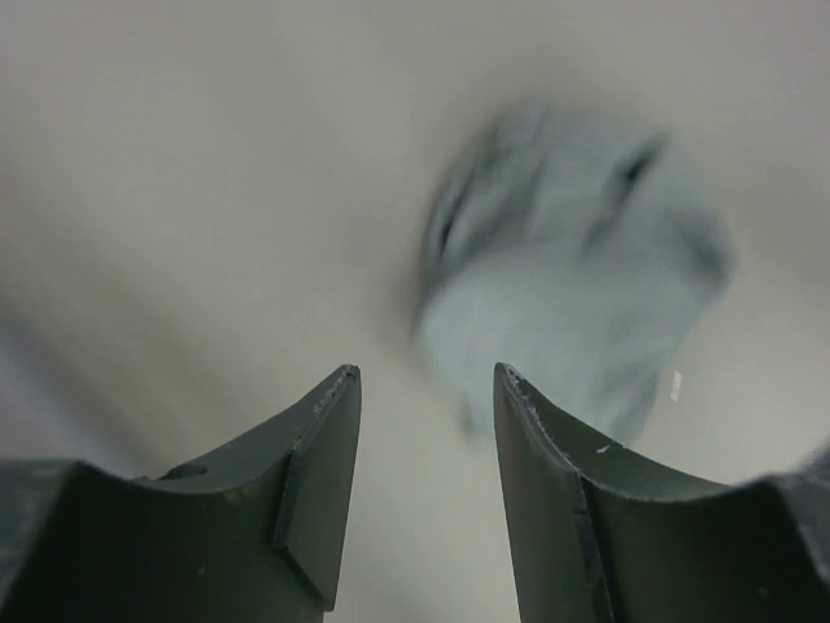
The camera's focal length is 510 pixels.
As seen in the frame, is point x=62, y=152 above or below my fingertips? Above.
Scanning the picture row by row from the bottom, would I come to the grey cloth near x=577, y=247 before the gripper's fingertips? No.
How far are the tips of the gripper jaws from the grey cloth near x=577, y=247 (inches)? About 6.8 in.
